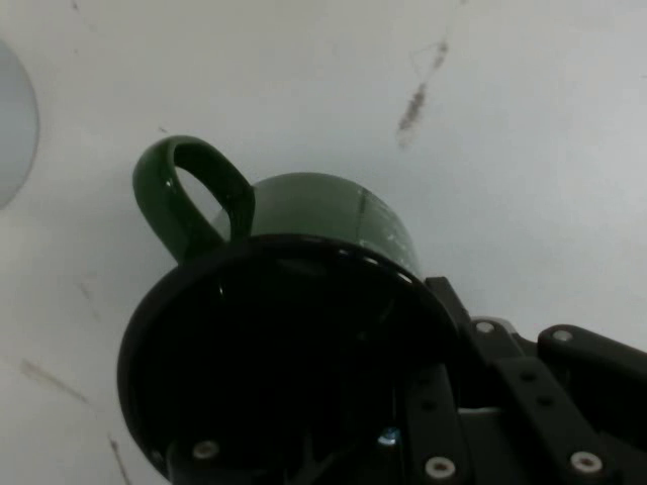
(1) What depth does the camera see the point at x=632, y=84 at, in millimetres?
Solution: 260 mm
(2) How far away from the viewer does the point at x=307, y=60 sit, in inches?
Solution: 10.7 in
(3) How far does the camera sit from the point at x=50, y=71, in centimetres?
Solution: 28.6 cm
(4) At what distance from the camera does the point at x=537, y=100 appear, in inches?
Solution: 10.4 in
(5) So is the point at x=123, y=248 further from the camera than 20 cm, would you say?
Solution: yes
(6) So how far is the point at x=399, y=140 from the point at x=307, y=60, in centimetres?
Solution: 5.5 cm
